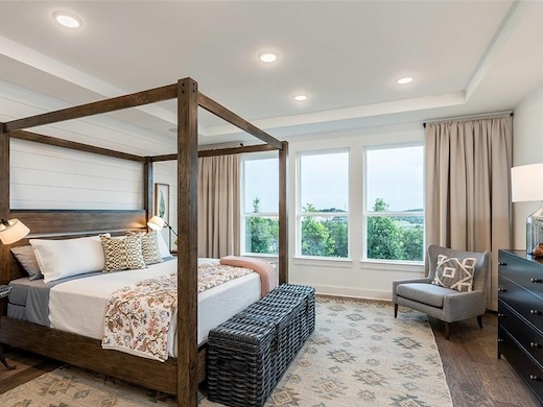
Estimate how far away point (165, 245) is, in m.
4.36
